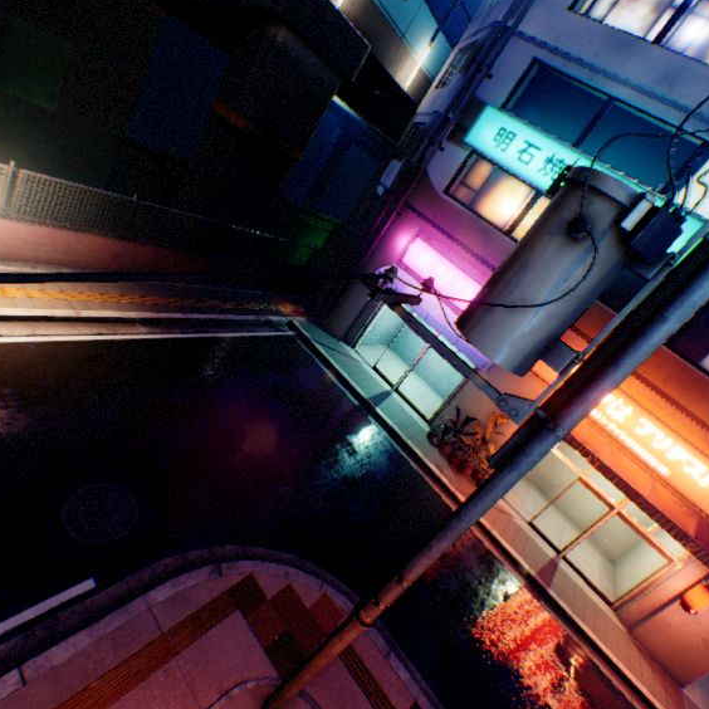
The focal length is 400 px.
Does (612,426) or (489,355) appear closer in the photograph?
(489,355)

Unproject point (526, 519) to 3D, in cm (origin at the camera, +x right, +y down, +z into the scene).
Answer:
(568, 542, 1330)

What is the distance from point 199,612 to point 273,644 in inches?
47.6

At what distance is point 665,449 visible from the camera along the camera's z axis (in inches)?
422

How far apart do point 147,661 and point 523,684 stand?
7.41m

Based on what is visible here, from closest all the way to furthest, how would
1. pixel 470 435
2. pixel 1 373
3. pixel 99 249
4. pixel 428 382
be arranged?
pixel 1 373 → pixel 99 249 → pixel 470 435 → pixel 428 382

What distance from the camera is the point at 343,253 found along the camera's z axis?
702 inches

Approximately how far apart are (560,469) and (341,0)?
1786cm

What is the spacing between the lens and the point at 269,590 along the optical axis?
6.85m

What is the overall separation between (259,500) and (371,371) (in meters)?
8.08

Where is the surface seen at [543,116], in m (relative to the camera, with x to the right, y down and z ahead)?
(6.01, -7.58, 12.23)

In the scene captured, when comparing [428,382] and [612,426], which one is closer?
[612,426]

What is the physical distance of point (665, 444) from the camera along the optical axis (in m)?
10.7

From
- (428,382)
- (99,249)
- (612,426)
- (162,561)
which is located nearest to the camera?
(162,561)

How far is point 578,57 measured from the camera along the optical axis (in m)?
11.0

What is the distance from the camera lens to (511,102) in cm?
1261

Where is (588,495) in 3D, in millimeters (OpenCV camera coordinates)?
(8640, 5165, 14699)

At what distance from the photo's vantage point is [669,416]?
10548mm

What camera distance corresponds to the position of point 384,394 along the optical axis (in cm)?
1475

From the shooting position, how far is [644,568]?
12353 millimetres

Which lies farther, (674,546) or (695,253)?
(674,546)

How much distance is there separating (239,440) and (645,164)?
1325 centimetres

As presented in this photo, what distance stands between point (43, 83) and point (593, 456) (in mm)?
26066
